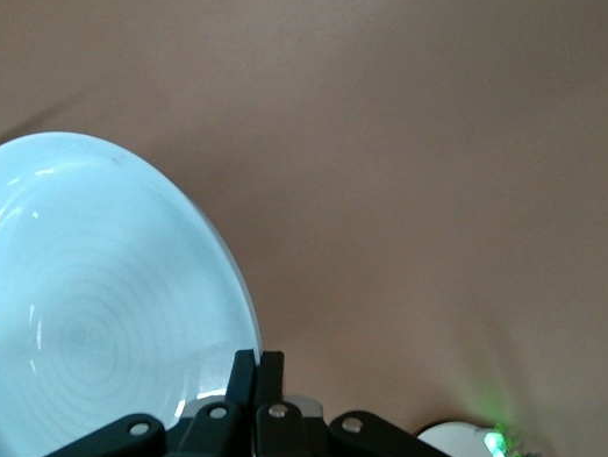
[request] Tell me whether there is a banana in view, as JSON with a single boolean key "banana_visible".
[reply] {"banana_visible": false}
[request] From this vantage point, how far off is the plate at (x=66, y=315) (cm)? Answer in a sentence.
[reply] That's 18.6 centimeters.
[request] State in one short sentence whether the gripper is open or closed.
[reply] The gripper is closed, or very nearly so.
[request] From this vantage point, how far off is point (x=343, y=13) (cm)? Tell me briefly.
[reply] About 51.7 centimeters from the camera.
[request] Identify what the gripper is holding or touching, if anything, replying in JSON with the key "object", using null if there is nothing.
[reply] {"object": "plate"}
